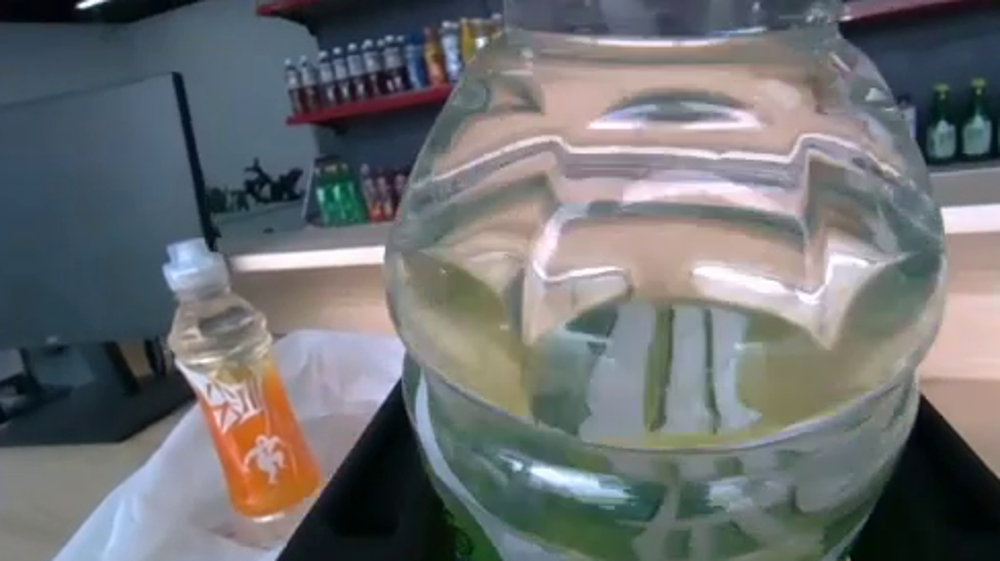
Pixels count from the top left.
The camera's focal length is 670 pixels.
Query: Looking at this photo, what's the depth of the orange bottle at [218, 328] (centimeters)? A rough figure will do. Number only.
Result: 50
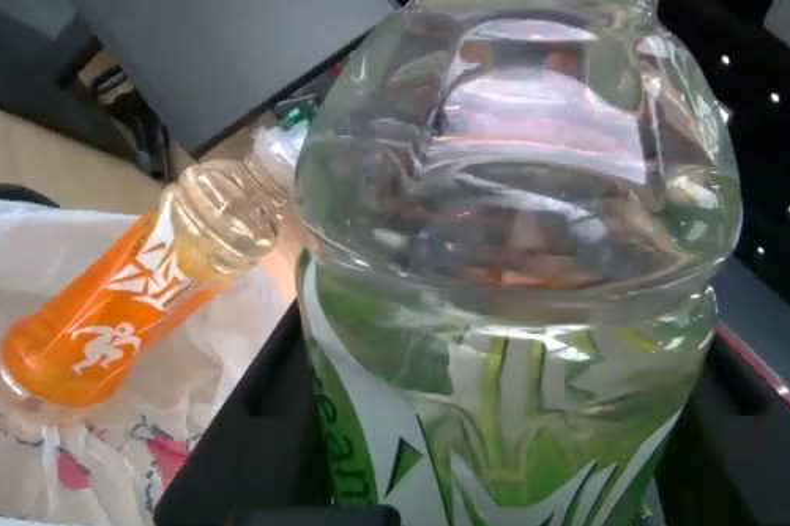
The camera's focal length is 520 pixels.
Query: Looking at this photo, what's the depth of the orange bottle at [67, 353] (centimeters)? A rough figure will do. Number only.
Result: 30
